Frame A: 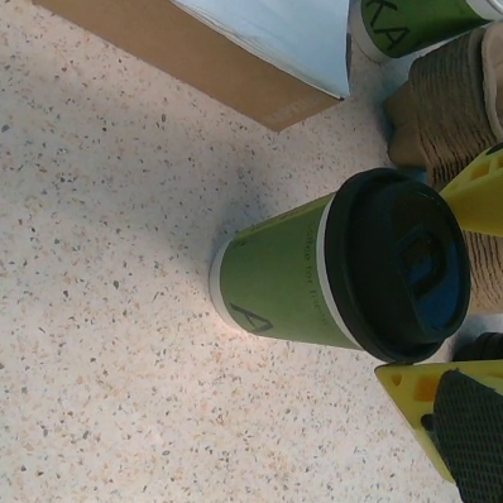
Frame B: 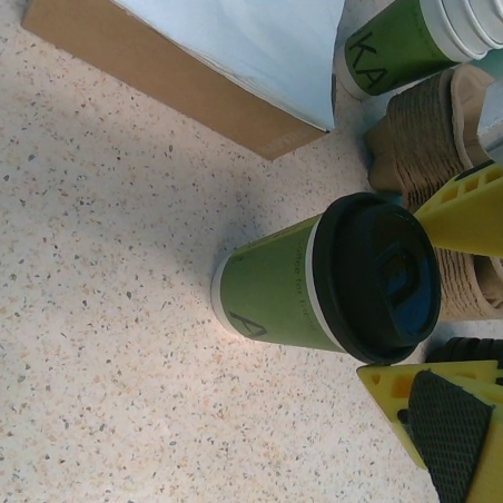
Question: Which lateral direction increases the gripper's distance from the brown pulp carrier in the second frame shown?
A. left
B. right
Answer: A

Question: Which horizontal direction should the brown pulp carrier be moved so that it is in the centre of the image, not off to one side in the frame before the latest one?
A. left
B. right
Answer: A

